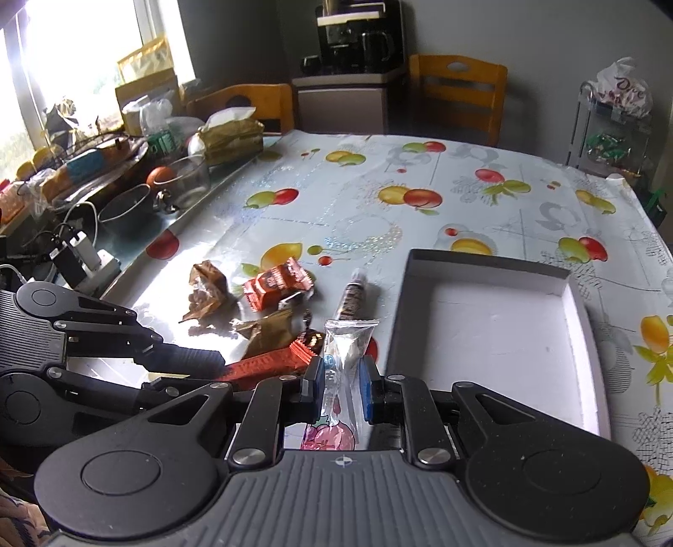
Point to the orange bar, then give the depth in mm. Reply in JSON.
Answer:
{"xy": [269, 364], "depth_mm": 197}

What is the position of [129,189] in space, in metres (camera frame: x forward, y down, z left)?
(0.591, -0.233, 0.506)

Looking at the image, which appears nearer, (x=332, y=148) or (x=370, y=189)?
(x=370, y=189)

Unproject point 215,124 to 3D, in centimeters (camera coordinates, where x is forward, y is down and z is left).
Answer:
(57.4, -35.4, 27.7)

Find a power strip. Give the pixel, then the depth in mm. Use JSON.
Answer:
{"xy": [84, 256], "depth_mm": 389}

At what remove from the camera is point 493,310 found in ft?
0.994

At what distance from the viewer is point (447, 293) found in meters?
0.324

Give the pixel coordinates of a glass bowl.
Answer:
(185, 180)

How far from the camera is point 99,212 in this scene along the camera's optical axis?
0.525 meters

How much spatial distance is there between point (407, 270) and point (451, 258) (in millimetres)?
51

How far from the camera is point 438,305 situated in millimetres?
316

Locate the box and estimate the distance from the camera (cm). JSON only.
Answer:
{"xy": [483, 261], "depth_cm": 31.3}

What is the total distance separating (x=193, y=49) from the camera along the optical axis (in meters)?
0.857

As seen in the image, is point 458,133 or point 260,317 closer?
point 260,317

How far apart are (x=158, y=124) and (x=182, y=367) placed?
700 mm

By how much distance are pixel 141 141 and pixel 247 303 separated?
2.080 feet

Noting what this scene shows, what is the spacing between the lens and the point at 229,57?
1030 mm

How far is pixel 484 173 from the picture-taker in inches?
20.17

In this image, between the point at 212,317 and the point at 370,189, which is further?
the point at 370,189

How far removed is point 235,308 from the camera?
351 millimetres

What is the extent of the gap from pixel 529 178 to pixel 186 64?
1.226m
